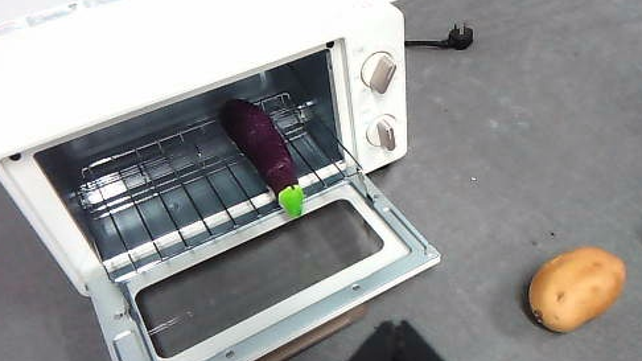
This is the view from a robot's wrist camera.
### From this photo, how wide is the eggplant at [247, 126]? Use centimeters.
3.7 cm

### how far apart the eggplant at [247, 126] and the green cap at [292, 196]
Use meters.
0.094 m

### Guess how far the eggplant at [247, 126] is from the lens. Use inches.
22.9 in

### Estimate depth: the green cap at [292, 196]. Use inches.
21.4 in

